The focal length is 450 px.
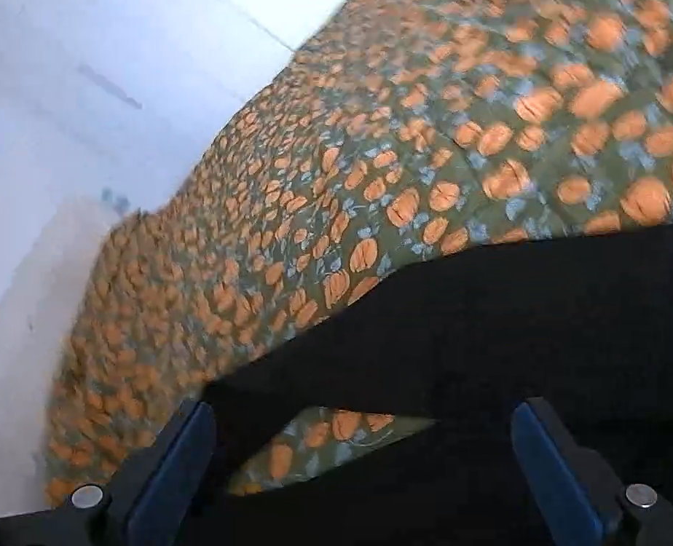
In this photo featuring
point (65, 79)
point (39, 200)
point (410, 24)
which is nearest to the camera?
point (410, 24)

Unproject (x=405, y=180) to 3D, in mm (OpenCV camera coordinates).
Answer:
(79, -107, 512)

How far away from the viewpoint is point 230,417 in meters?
0.526

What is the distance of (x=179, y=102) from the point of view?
2272mm

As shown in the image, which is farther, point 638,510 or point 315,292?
point 315,292

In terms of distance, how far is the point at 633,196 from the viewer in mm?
259

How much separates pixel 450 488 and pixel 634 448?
124 millimetres

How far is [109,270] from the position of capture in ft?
5.006

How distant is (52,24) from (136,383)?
214.7cm

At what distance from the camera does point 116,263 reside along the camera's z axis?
1552 mm

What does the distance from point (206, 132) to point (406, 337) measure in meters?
2.341

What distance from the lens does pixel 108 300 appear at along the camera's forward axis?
1.359 metres

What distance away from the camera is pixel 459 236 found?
15.47 inches

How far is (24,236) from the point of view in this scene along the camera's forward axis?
5.238 feet

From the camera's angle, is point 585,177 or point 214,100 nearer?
point 585,177

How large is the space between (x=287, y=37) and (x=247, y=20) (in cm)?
23.4

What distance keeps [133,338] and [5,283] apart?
738mm

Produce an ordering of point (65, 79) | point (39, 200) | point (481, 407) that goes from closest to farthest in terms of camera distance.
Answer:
point (481, 407) < point (39, 200) < point (65, 79)

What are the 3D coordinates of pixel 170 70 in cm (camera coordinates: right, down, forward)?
(-91.0, -110.1, 215.2)

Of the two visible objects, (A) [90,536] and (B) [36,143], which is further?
(B) [36,143]

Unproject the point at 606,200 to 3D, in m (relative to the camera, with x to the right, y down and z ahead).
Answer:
(0.191, -0.053, 0.277)

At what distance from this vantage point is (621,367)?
0.686 feet

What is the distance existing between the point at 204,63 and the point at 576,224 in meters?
2.335
